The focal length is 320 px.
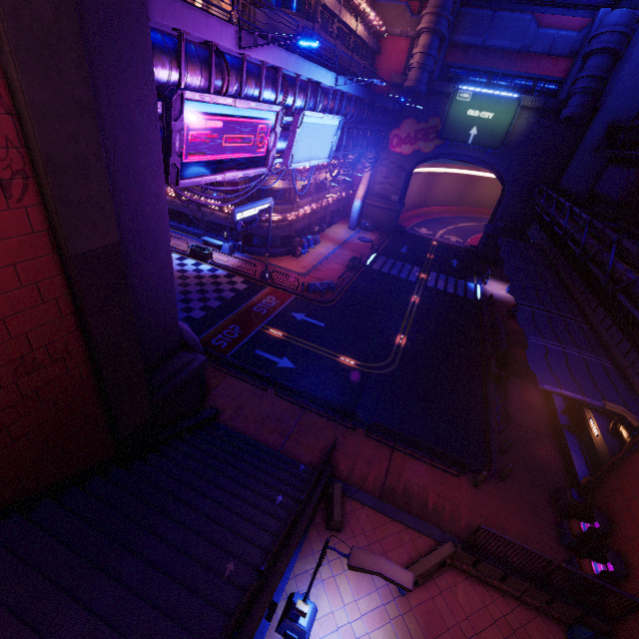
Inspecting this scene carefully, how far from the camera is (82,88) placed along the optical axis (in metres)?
5.95

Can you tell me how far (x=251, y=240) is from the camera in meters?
33.2

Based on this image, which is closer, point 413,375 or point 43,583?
point 43,583

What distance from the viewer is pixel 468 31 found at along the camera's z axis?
36.1 meters

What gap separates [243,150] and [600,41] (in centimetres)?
3843

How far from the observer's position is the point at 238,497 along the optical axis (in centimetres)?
1130

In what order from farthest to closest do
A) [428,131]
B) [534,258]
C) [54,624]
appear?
[428,131] > [534,258] > [54,624]

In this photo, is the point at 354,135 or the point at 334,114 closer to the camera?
the point at 334,114

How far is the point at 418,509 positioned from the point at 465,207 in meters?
70.2

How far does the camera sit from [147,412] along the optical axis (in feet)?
35.7

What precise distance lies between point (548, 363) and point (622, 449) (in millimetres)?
4343

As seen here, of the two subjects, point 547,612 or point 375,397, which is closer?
point 547,612

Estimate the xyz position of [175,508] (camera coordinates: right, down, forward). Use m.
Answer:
(-4.37, 5.73, 9.68)

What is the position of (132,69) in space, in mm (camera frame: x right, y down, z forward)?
(-4562, -6094, 7785)

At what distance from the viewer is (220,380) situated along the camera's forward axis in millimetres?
18328

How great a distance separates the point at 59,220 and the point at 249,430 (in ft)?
40.3

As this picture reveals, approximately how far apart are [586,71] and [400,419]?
38710 millimetres

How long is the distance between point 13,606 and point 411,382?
19234mm

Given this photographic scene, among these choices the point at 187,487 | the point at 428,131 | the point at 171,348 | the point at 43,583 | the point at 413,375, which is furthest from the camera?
the point at 428,131

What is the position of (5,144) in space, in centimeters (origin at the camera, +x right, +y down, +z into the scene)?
(-537, -299, 546)

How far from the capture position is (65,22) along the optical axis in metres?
5.40

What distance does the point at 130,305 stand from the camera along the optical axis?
28.4ft

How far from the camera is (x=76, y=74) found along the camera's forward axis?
5785 mm
